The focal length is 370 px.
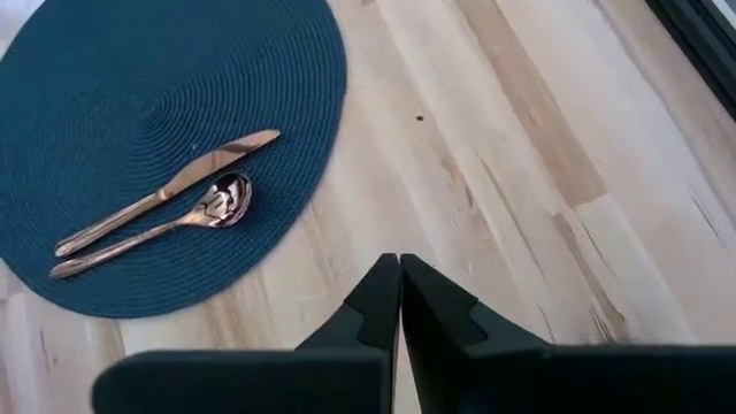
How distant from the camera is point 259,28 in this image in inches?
13.57

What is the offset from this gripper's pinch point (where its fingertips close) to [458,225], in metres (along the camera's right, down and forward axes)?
(0.059, -0.005, 0.170)

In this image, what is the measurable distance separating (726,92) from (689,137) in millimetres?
40

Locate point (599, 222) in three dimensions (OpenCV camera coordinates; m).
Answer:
(0.166, 0.011, 0.262)

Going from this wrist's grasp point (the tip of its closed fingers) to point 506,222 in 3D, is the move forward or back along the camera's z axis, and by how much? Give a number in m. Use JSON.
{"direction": "forward", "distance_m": 0.164}

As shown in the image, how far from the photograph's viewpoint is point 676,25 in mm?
273

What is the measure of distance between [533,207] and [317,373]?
270mm

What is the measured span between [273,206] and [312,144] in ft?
0.200

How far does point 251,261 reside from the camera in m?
0.301

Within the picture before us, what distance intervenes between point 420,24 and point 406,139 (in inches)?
4.09

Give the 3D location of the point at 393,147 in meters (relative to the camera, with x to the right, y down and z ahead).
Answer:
(0.023, -0.048, 0.300)

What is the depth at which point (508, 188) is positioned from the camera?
0.278m

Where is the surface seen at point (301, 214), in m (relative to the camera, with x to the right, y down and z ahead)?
(-0.051, 0.005, 0.302)

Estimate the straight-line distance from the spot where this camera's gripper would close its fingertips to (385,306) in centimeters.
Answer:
3.9

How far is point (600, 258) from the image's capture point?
10.14 inches

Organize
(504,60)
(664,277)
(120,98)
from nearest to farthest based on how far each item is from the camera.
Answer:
(664,277)
(504,60)
(120,98)

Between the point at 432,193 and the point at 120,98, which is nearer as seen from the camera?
the point at 432,193

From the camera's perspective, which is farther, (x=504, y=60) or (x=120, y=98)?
(x=120, y=98)

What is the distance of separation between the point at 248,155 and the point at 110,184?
136 millimetres

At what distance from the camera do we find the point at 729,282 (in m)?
0.242

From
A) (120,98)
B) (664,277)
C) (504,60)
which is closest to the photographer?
(664,277)

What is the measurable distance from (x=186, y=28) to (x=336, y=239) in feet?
0.850

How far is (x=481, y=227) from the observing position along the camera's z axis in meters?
0.276

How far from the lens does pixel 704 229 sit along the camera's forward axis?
0.820 feet

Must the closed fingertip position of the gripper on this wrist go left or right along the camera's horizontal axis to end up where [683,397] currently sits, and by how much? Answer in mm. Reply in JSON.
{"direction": "right", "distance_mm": 21}

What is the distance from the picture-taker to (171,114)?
34.3 centimetres
